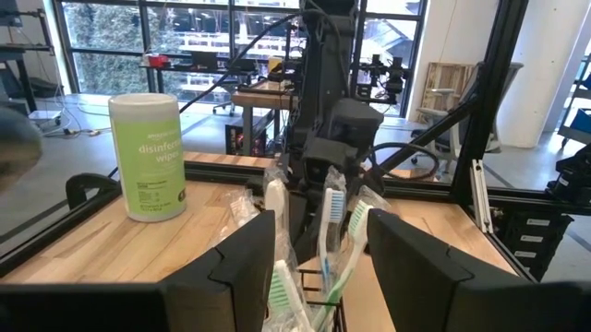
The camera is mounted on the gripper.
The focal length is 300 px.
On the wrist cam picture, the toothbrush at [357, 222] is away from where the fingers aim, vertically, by 6.3cm down.
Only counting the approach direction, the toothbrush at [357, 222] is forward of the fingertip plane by 10.8cm.
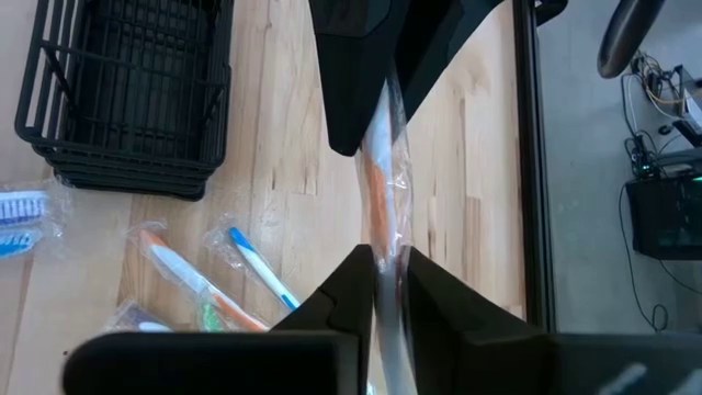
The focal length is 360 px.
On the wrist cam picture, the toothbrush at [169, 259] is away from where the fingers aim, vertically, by 6.5cm down.
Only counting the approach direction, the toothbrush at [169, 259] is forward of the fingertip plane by 11.1cm.
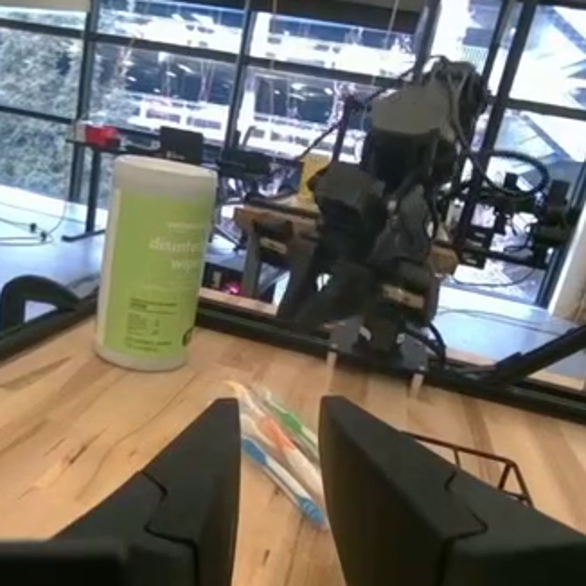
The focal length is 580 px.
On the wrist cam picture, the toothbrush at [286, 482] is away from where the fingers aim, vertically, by 22.6cm down.
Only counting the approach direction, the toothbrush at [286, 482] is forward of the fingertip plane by 29.5cm.
